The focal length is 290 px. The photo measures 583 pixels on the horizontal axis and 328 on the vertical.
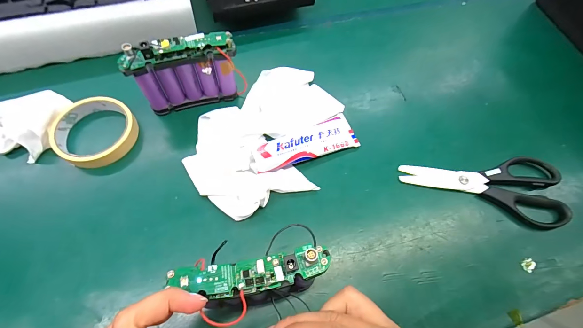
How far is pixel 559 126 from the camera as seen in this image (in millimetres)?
398

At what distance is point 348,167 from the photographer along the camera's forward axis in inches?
13.60

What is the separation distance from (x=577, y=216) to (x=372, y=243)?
256 millimetres

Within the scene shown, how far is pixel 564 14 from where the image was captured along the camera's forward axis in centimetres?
49.3

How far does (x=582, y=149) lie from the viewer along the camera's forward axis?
1.212ft

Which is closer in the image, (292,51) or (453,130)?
(453,130)

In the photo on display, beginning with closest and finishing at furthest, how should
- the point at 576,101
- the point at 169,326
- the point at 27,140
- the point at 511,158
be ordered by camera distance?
the point at 169,326
the point at 27,140
the point at 511,158
the point at 576,101

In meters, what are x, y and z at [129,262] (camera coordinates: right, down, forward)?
(-0.162, 0.098, 0.285)

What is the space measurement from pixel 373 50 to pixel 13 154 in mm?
493

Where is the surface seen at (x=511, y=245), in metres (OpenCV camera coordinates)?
(0.240, 0.089, 0.311)

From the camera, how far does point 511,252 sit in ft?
1.012

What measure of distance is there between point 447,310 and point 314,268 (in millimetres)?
162

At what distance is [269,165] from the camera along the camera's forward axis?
0.320m

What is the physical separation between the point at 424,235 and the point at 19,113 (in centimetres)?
47.1

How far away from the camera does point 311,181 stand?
13.10 inches

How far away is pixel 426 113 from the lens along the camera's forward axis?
38.5cm

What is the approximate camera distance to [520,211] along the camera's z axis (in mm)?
325

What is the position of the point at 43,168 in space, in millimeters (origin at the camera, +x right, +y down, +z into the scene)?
(-286, 5, 329)

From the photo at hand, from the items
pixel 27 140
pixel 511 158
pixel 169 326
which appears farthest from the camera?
pixel 511 158

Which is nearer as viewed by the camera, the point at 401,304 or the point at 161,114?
the point at 401,304

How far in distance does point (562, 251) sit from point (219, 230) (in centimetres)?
37.4

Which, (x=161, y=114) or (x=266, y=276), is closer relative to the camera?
(x=266, y=276)

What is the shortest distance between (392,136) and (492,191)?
12.9 cm
